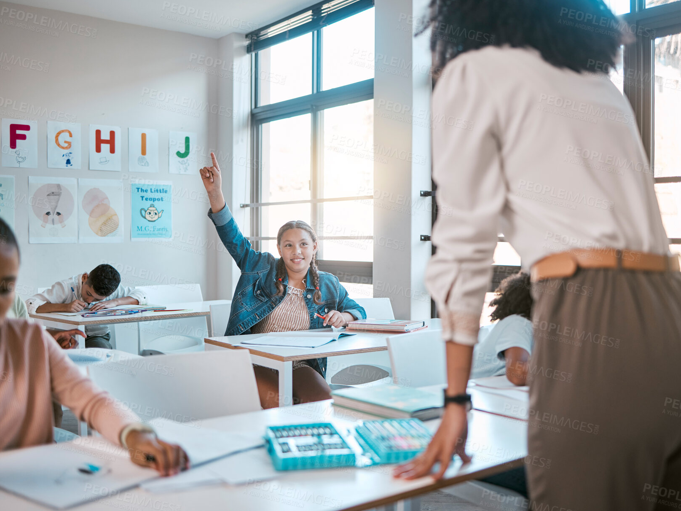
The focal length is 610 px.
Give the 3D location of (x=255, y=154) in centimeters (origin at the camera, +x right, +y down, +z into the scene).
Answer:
(-87, -104, 622)

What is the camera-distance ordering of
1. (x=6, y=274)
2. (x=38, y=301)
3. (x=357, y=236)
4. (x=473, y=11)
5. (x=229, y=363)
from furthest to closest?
1. (x=357, y=236)
2. (x=38, y=301)
3. (x=229, y=363)
4. (x=6, y=274)
5. (x=473, y=11)

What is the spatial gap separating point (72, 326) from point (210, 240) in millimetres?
2834

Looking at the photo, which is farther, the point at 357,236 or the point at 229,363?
the point at 357,236

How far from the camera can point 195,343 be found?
172 inches

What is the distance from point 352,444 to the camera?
1.25 metres

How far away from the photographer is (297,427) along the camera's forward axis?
125 centimetres

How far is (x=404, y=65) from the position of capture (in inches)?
167

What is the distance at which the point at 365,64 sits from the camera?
4.86 m

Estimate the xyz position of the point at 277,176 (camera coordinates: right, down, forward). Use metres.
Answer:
(-0.63, -0.78, 6.01)

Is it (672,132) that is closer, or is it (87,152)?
(672,132)

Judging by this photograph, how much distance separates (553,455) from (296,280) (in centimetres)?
257

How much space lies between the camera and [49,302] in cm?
412

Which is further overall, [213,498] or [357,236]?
[357,236]

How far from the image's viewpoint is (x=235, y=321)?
10.4 feet

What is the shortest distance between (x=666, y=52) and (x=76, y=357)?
3.26 m

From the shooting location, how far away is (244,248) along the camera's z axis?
324 centimetres

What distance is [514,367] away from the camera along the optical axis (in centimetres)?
184

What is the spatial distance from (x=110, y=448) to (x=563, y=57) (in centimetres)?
108

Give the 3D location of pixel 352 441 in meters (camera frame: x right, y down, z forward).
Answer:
(0.03, 0.39, 1.27)

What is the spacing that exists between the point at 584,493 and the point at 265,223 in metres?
5.53

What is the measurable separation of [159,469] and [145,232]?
5.08m

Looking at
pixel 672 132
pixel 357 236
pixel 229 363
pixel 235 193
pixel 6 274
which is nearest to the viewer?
pixel 6 274
